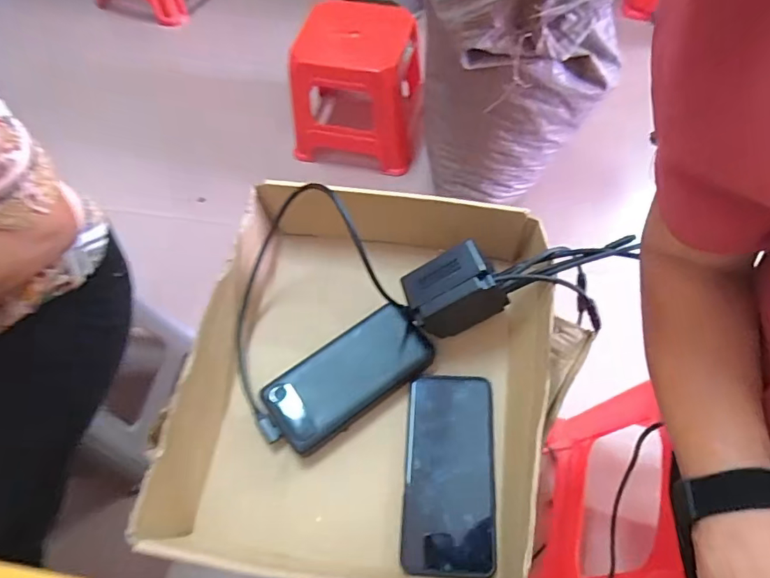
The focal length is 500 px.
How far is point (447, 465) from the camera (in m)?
0.422
